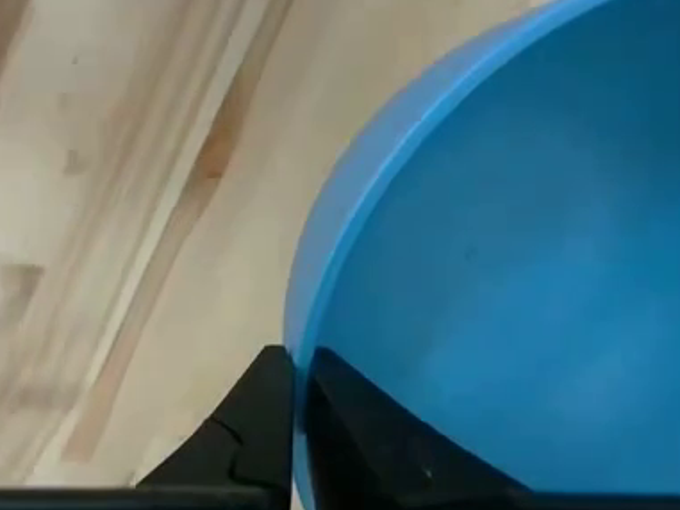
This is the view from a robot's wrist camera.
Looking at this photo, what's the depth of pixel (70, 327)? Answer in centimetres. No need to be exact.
27 centimetres
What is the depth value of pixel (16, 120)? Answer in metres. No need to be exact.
0.22 metres
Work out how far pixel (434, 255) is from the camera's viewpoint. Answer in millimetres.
133 millimetres
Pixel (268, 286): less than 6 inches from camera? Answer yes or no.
no
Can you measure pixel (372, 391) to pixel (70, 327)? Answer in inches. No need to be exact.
9 inches
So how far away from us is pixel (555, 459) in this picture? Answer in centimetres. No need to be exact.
16 centimetres
